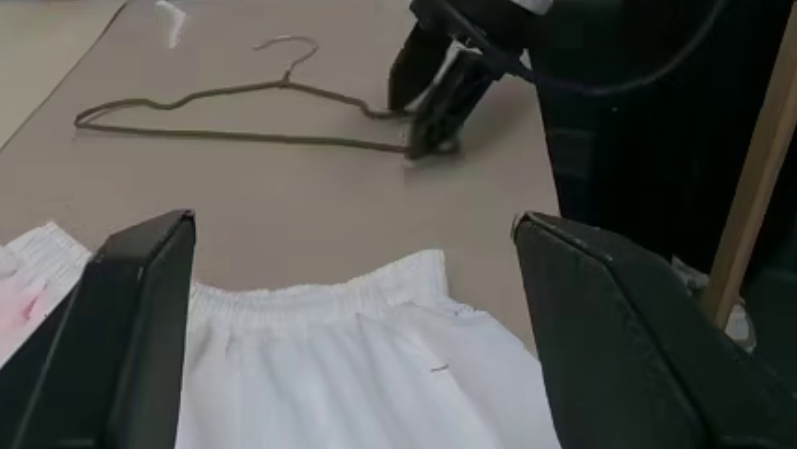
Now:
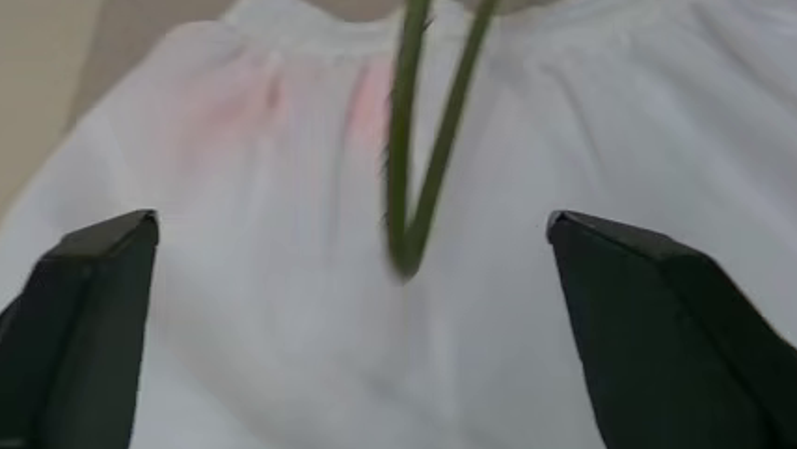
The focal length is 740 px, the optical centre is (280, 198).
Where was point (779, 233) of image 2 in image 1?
out of view
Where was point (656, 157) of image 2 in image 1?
[284, 433]
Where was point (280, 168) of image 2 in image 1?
hidden
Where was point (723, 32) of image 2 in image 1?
[369, 341]
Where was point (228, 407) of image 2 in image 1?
out of view
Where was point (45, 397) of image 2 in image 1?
on the gripper
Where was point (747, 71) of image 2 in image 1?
[374, 376]
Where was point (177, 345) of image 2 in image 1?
out of view
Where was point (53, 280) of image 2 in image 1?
on the gripper
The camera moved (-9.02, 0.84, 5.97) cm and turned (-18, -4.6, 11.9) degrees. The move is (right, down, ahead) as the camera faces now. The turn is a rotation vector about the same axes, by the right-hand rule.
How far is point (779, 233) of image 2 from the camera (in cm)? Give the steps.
Match in image 1: out of view, so can't triangulate
Depth ≈ 21.7 cm
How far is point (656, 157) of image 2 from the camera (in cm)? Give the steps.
Match in image 1: (284, 433)
Lens distortion: small
With the camera's turn undone = (284, 433) rotated by (18, 4.6, -11.9) degrees = (365, 184)
Disparity in x = 365 − 656 = -291 px
Pixels from centre = 365 − 280 = 85 px
Depth = (focal length × move right − pixels from centre × move ahead) / disparity = (740 × (-9.02) − 85 × 5.97) / (-291) = (-6674.8 − 507.45) / (-291) = -7182.25 / (-291) = 24.7 cm
